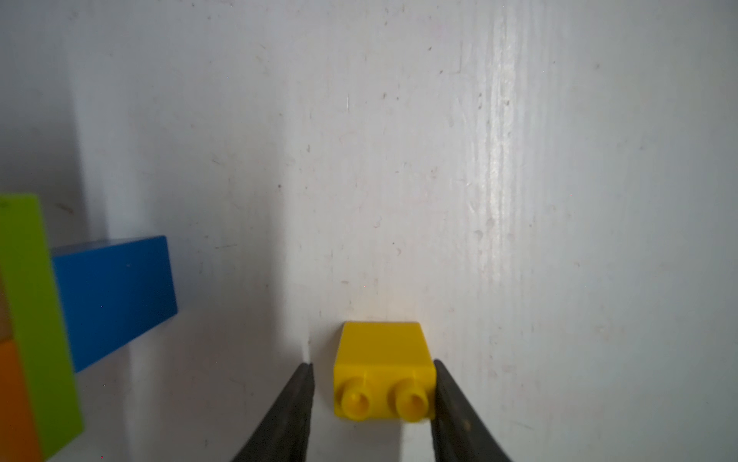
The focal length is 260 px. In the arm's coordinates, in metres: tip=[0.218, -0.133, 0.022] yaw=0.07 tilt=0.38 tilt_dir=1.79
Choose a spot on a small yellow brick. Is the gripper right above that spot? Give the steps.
Small yellow brick: pixel (383, 369)
Going straight down, the gripper lands at: (367, 372)
Offset right in the image ≈ 0.006 m
Offset up in the image ≈ 0.011 m
Image right, in the arm's axes = (cos(yaw), sin(yaw)) = (cos(0.07), sin(0.07)) = (0.998, 0.070)
Image up, in the arm's axes = (-sin(yaw), cos(yaw)) = (-0.070, 0.998)
Move = offset right × image right + offset up × image up = 0.006 × (0.998, 0.070) + 0.011 × (-0.070, 0.998) = (0.005, 0.011) m
New position = tip + move = (0.218, -0.133) + (0.005, 0.011) = (0.223, -0.122) m
Length of the move = √(0.005² + 0.011²) = 0.012 m
Lined up (within 0.02 m)? 0.012 < 0.02, so yes
